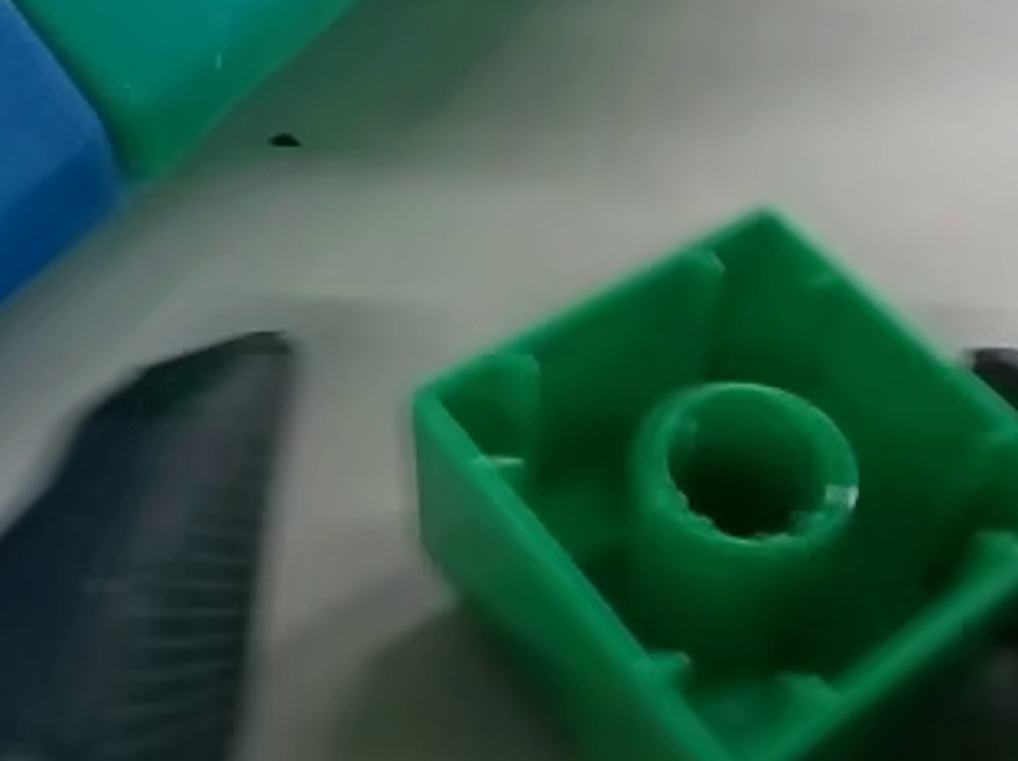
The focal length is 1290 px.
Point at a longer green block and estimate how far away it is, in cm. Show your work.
Position in the image: (717, 447)
Endpoints: (524, 673), (927, 345)
Size in pixels = √((927 - 524)² + (673 - 345)²) = 520 px
Real size ≈ 3.6 cm
Depth = focal length × real size / size in pixels = 1290 × 3.6 / 520 = 8.9 cm
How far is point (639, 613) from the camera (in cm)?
9.3
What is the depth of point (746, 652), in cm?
9.0
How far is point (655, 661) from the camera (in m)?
0.076
